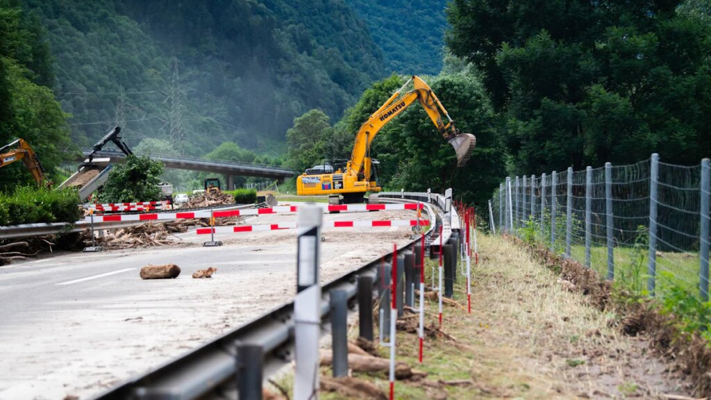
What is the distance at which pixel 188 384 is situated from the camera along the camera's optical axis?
133 inches

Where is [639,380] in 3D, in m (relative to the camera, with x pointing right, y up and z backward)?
(2.18, -1.38, -6.30)

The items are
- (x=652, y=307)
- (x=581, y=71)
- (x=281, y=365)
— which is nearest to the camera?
(x=281, y=365)

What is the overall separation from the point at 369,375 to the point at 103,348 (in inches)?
92.7

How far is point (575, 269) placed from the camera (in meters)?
12.1

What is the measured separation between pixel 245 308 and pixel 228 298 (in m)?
0.98

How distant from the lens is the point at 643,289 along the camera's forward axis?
8.28 meters

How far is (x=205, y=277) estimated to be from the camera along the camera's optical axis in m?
12.0

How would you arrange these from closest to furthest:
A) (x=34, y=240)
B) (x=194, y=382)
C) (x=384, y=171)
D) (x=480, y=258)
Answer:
(x=194, y=382) → (x=480, y=258) → (x=34, y=240) → (x=384, y=171)

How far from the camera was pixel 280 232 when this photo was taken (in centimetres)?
2467

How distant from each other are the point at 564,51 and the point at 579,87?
2632mm

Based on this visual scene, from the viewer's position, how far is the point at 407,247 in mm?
9984

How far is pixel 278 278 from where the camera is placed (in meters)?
11.7

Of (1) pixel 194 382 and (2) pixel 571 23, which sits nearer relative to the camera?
(1) pixel 194 382

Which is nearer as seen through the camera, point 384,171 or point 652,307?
point 652,307

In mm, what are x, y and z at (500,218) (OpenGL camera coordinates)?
(5126, -648, -28953)

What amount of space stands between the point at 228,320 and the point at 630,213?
5.84m

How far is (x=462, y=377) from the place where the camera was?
590cm

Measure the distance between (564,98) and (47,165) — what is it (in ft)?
132

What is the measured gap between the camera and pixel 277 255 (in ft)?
51.8

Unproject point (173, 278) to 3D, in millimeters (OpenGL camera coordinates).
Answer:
(-2673, -1156, -12047)

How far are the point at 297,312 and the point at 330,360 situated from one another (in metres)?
1.43

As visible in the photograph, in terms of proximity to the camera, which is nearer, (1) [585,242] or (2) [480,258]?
(1) [585,242]
